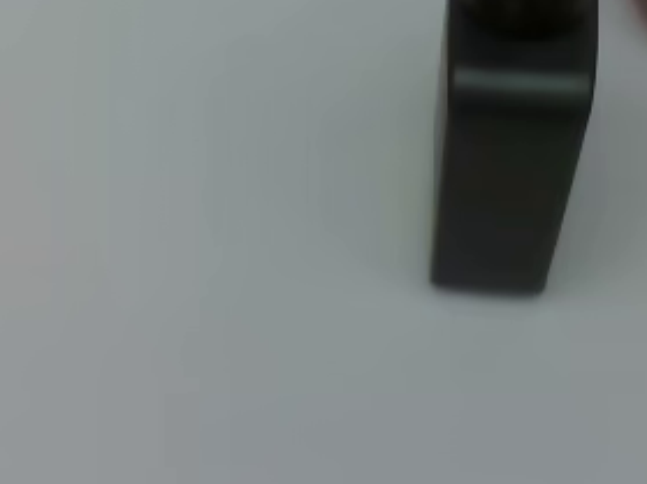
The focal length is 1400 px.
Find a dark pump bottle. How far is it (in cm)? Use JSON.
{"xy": [520, 3], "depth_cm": 30.6}
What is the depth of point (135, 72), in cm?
42.8
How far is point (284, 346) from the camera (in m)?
0.375
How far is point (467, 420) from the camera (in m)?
0.363
